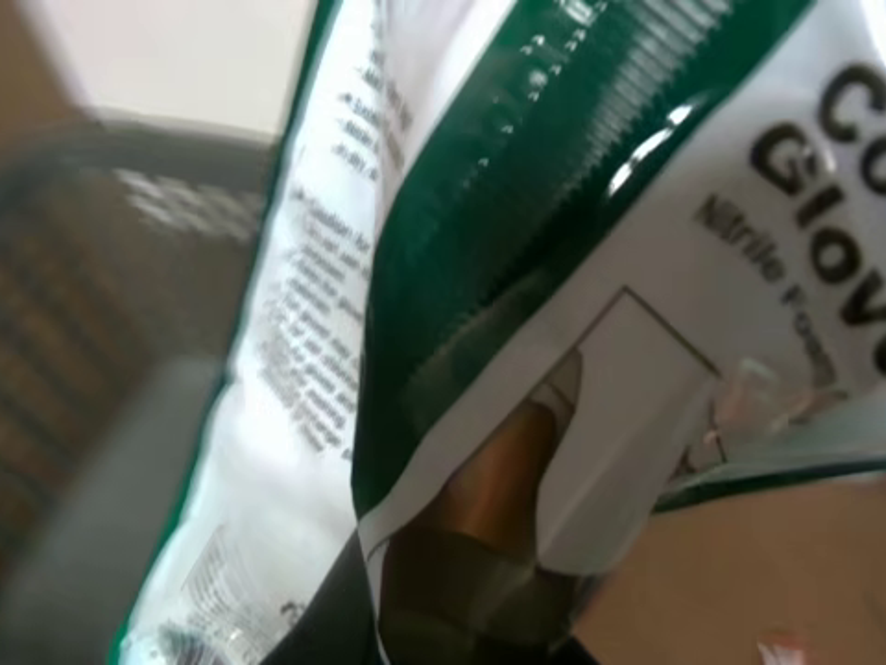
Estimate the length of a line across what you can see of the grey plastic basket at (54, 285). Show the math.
Actual size ≈ 37.3 cm
Edges: (56, 133), (56, 617)
Apparent size = 617 - 133 = 484 px
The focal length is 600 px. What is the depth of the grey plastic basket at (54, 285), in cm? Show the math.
Distance from the camera = focal length * actual size / apparent size = 600 * 37.3 / 484 = 46.2 cm
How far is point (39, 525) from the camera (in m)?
0.499
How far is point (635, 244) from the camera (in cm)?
7.7
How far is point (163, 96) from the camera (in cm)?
59.7
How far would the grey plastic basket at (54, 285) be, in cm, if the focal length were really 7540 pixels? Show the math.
Distance from the camera = focal length * actual size / apparent size = 7540 * 37.3 / 484 = 581.1 cm
